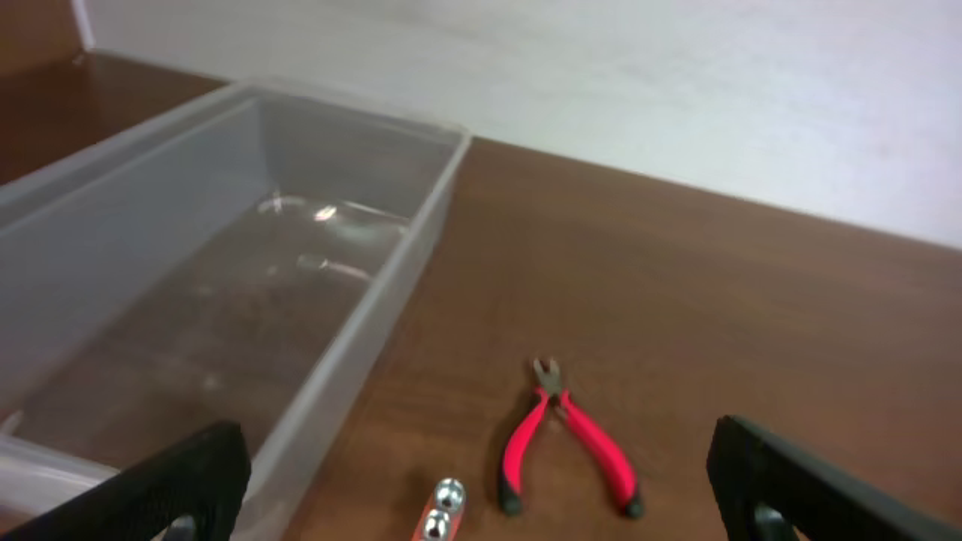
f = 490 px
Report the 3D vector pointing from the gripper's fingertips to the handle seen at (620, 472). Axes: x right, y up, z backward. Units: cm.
(7.9, -8.1, -18.2)

